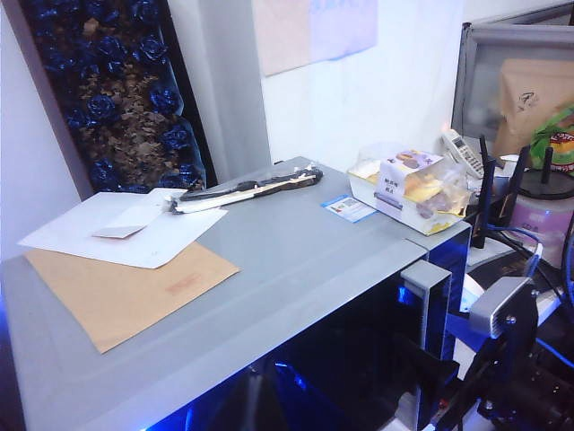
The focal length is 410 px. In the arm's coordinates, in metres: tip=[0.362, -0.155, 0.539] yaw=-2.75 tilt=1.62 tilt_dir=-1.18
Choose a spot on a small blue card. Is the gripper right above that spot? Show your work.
Small blue card: pixel (348, 206)
Spot straight below the gripper: below the picture
Offset right in the picture ≈ 0.053 m
Offset up in the picture ≈ 0.401 m
Picture right, in the arm's axes = (cos(yaw), sin(yaw)) = (cos(-2.75), sin(-2.75)) = (-0.924, -0.382)
Picture up, in the arm's axes = (-sin(yaw), cos(yaw)) = (0.382, -0.924)
Move = offset right × picture right + offset up × picture up = 0.053 × (-0.924, -0.382) + 0.401 × (0.382, -0.924) = (0.104, -0.391) m
New position = tip + move = (0.362, -0.155) + (0.104, -0.391) = (0.466, -0.546) m
Length of the move = √(0.104² + (-0.391)²) = 0.405 m
Lined up (within 0.02 m)? 0.405 ≥ 0.02, so no
